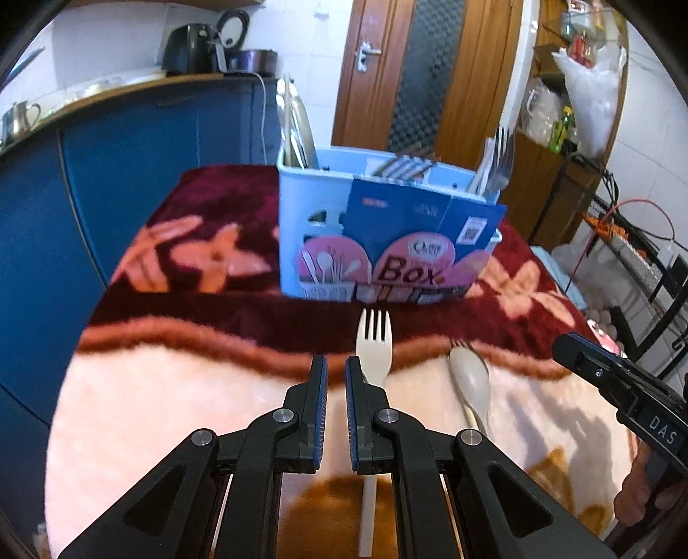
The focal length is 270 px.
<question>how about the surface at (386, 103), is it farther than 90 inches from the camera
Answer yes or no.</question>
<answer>no</answer>
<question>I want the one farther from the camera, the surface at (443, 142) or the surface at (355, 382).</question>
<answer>the surface at (443, 142)</answer>
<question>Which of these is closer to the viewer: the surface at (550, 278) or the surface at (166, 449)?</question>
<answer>the surface at (166, 449)</answer>
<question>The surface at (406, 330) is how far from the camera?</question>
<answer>approximately 8.0 inches</answer>
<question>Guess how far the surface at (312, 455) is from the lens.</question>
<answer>approximately 2.6 inches</answer>
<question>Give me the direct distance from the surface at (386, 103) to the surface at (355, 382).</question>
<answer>approximately 56.2 inches</answer>
